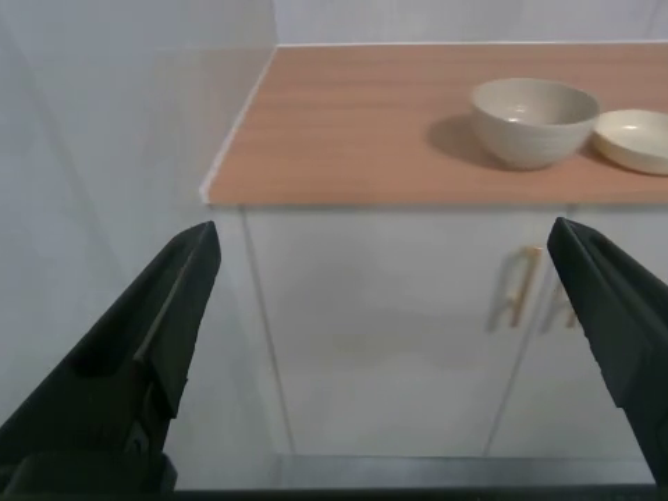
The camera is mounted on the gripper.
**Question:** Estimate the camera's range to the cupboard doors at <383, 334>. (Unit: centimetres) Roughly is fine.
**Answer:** 68 cm

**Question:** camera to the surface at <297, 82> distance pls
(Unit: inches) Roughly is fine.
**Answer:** 30 in

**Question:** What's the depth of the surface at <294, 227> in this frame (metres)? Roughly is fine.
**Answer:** 0.54 m

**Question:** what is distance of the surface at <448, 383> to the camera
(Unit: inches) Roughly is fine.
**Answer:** 30 in

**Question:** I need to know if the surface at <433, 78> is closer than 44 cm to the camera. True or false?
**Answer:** false

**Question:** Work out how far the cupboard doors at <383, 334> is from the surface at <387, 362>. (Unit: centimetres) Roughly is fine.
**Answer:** 7 cm

